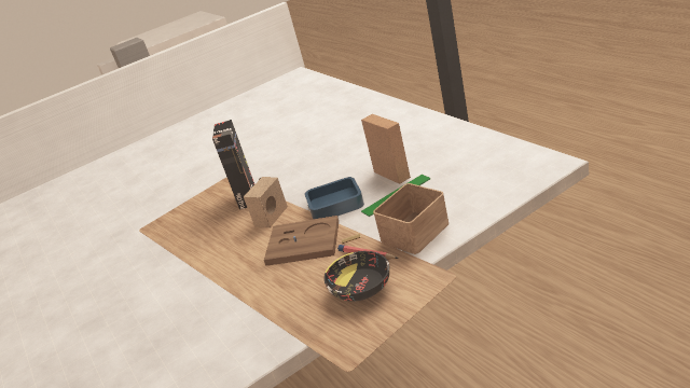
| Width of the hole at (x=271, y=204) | 1.3 inches |
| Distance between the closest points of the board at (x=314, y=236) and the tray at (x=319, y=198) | 0.3 inches |
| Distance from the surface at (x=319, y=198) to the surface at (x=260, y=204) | 4.6 inches |
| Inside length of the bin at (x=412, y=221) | 3.4 inches |
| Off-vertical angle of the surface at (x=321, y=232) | 86 deg |
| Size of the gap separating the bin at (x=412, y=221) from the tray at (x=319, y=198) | 3.7 inches |
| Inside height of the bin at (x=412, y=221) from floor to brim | 2.2 inches |
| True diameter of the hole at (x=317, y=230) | 1.8 inches |
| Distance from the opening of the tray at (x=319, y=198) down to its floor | 0.8 inches |
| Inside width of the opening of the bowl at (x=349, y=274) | 3.6 inches |
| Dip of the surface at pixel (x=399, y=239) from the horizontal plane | 90 deg |
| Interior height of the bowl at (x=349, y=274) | 0.9 inches |
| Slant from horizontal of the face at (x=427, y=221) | 90 deg |
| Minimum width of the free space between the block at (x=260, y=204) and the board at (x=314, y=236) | 0.7 inches |
